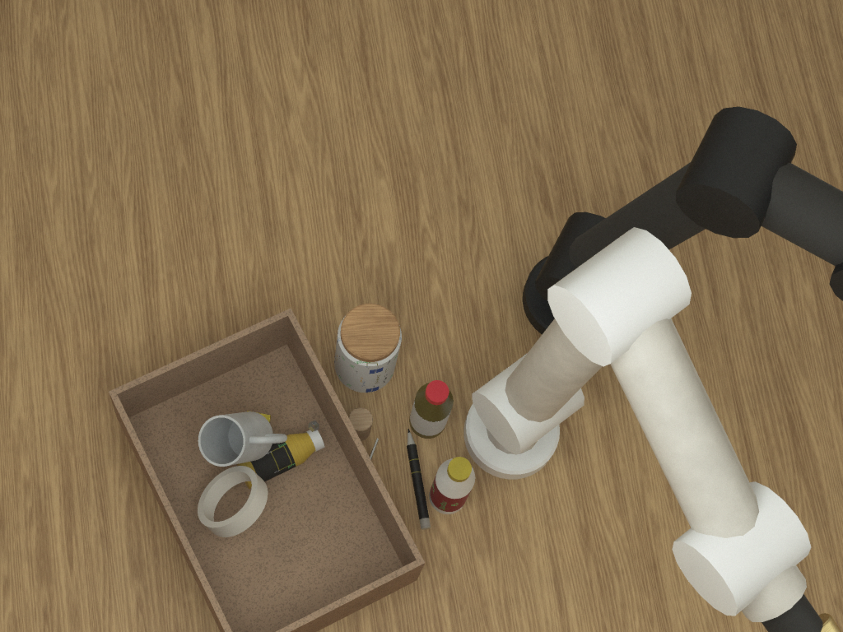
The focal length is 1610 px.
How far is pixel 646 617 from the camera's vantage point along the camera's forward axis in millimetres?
2147

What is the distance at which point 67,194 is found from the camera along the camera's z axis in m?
2.28

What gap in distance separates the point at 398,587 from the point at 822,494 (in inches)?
23.97

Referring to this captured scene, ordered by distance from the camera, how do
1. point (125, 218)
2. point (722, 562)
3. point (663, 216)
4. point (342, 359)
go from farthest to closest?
point (125, 218)
point (342, 359)
point (663, 216)
point (722, 562)

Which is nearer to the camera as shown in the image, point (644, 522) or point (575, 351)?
point (575, 351)

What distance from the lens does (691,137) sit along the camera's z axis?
239.8cm

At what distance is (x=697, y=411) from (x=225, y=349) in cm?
72.7

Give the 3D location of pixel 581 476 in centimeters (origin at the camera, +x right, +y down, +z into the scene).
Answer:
(21.9, 22.1, 220.5)

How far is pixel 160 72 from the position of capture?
2356 mm

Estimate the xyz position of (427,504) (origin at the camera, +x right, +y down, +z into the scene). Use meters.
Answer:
(0.008, 0.254, 2.173)

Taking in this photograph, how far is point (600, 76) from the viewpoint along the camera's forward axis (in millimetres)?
2419

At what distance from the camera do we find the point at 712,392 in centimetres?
226.3

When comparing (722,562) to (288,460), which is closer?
(722,562)

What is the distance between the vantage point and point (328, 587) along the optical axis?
211.9 centimetres

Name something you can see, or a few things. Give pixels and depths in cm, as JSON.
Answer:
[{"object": "cylinder", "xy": [361, 422], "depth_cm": 214.9}]

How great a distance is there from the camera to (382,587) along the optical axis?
2036 millimetres

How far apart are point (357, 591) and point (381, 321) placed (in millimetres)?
351

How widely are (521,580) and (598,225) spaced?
1.602 ft
